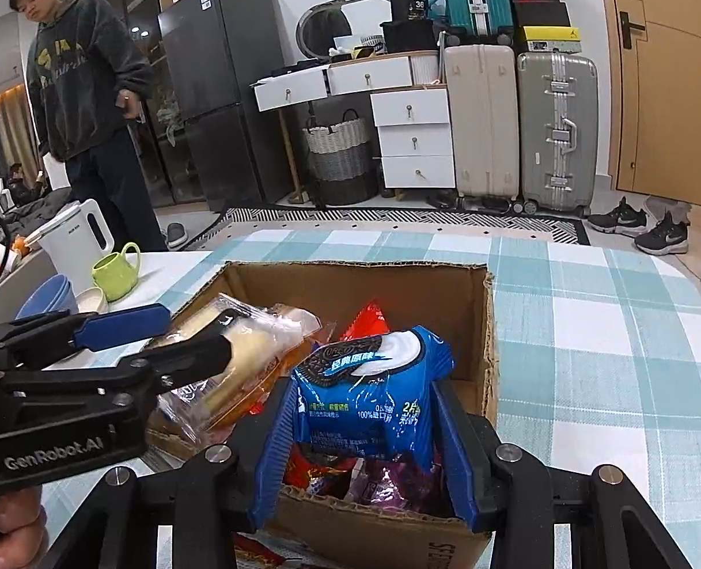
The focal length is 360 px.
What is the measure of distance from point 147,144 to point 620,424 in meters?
3.581

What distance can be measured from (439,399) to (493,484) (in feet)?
0.116

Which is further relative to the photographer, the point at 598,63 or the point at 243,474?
the point at 598,63

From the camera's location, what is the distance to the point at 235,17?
1.792 m

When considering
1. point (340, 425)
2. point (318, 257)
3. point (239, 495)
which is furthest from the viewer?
point (318, 257)

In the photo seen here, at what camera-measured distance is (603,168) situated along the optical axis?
1.954m

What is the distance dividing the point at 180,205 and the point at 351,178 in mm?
1847

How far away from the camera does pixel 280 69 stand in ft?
6.302

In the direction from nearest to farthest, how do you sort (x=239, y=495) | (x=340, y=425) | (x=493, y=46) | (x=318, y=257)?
1. (x=239, y=495)
2. (x=340, y=425)
3. (x=318, y=257)
4. (x=493, y=46)

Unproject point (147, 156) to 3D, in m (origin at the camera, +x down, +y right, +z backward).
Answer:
(-1.229, -1.931, -2.795)

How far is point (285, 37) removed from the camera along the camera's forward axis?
2.213 m

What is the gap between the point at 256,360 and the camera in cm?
20.8

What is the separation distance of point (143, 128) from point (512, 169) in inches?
119.49

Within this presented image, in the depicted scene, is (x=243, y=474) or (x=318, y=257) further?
(x=318, y=257)

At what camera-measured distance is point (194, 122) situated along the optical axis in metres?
2.272

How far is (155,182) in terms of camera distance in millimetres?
2956

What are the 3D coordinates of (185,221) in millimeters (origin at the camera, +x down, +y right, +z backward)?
(-518, -1334, -2614)

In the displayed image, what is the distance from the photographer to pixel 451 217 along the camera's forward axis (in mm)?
1726

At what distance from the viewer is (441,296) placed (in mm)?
244

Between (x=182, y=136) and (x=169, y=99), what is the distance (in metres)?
0.354

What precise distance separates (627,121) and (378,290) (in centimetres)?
266.6

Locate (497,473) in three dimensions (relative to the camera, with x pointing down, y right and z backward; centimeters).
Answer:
(4.3, 3.3, -6.7)

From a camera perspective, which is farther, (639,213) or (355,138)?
(355,138)
